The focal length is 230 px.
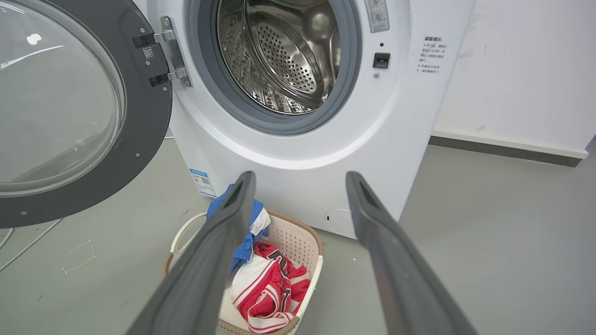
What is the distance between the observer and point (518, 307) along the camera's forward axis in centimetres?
49.0

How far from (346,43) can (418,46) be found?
0.336 ft

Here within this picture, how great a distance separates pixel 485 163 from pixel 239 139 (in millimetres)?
940

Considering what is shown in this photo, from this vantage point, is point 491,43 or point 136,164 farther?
point 491,43

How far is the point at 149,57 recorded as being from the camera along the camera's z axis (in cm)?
43.7

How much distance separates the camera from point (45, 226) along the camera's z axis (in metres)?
0.73

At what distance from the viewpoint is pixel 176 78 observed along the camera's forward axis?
1.619 feet

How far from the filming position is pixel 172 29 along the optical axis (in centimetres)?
45.3

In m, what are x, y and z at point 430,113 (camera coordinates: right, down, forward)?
(0.208, -0.079, 0.350)

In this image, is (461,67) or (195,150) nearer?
(195,150)

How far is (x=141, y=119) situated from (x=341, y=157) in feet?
1.36

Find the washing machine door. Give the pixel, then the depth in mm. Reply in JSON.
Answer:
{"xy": [149, 121], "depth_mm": 478}

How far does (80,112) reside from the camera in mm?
394

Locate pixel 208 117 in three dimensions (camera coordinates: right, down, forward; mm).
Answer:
(-212, -117, 563)

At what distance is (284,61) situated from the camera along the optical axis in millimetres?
794

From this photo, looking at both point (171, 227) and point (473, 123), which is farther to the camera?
point (473, 123)

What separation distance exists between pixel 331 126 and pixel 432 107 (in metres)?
0.17

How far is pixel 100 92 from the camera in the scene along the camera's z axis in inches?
15.63
